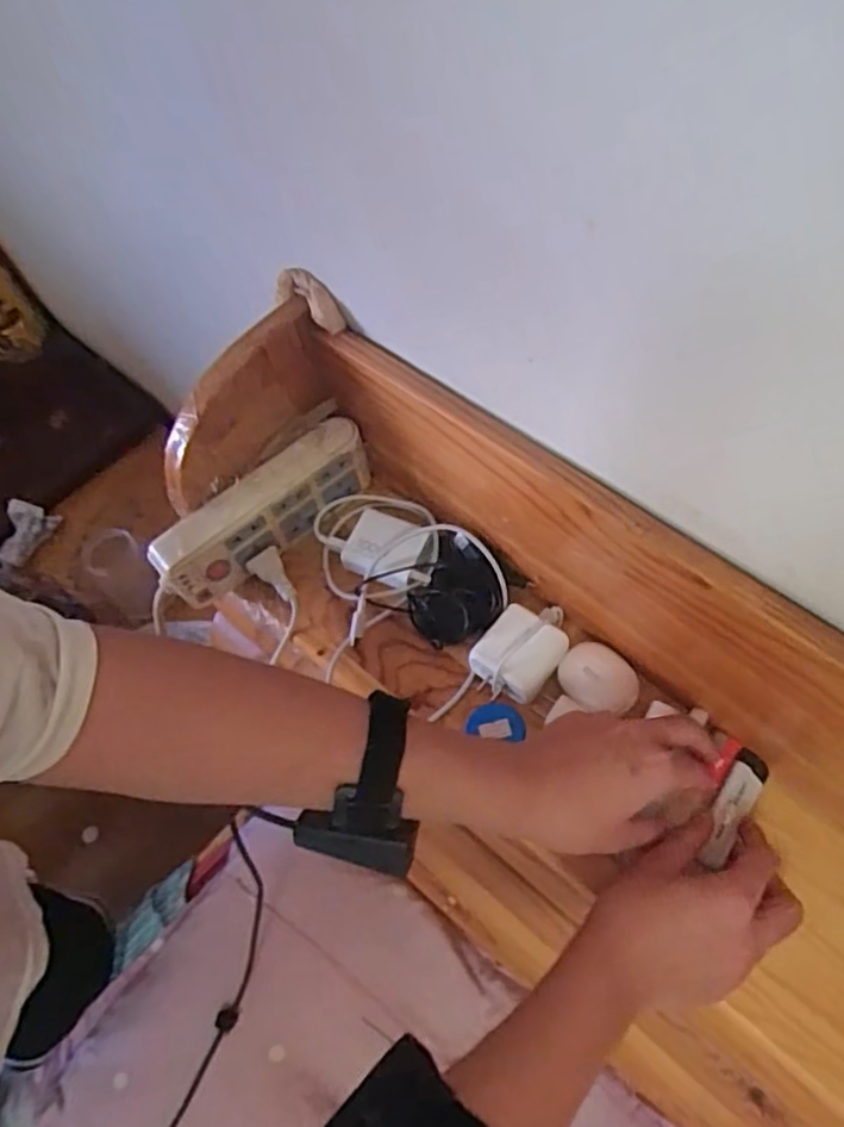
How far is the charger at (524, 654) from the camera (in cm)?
52.6
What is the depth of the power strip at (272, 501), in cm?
54.8
